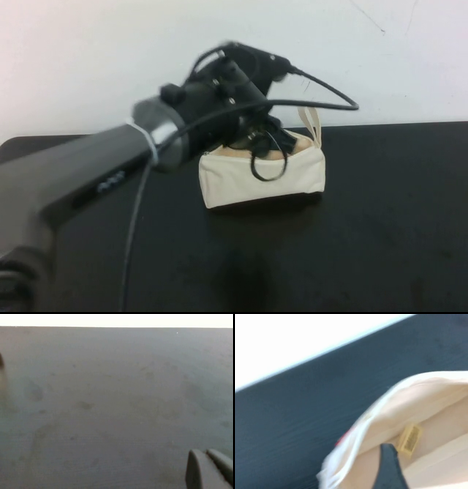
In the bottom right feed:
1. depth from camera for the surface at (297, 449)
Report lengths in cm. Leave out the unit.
31.1
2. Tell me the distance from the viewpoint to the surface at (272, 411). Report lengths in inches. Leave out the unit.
13.4
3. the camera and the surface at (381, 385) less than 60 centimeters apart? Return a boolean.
True
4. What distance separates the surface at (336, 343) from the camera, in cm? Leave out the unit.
37.4
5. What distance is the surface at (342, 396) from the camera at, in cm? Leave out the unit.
32.8
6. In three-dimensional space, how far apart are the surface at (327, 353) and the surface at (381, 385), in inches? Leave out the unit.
4.3
